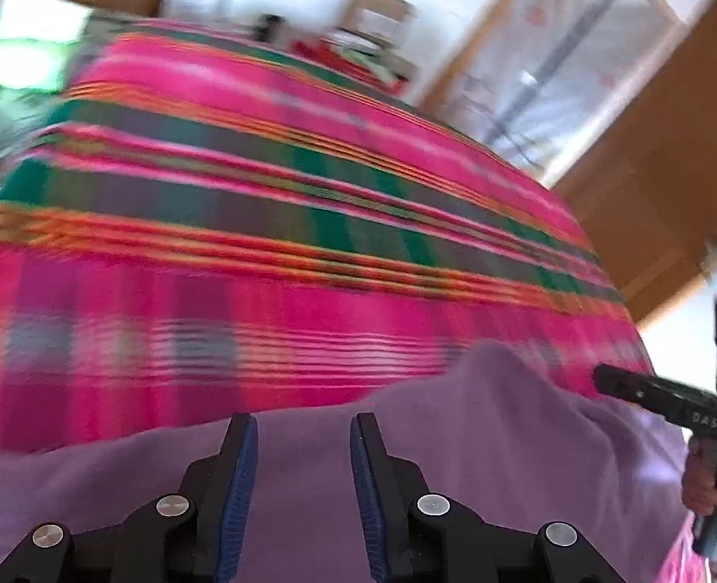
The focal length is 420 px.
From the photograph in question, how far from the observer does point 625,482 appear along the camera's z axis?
0.284 meters

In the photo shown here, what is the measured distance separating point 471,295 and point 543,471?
15.0cm

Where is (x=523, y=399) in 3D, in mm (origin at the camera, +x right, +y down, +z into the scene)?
(107, 67, 251)

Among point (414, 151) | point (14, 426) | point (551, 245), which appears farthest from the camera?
point (551, 245)

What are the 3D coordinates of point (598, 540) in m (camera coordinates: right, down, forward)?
(0.182, 0.175, 0.232)

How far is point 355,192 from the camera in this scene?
0.331 metres

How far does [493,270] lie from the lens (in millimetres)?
380

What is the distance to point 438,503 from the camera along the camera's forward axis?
0.079 meters

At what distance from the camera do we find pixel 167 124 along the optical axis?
262mm

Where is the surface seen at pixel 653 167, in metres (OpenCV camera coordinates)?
(1.134, -0.476, 1.268)

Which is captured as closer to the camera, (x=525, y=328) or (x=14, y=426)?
(x=14, y=426)

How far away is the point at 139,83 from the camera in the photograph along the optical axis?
27.4cm

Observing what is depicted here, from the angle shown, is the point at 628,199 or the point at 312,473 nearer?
the point at 312,473

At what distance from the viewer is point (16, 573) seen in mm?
44

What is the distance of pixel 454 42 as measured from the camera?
124.4cm

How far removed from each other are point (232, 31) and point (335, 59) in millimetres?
401

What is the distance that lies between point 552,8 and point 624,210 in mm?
861

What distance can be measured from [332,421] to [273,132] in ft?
0.810

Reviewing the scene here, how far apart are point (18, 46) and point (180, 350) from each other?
20.02 inches

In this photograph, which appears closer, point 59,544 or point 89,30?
point 59,544

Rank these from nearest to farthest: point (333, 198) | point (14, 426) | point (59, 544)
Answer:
point (59, 544)
point (14, 426)
point (333, 198)

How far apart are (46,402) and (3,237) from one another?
0.295ft

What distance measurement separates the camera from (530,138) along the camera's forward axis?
178.5 centimetres
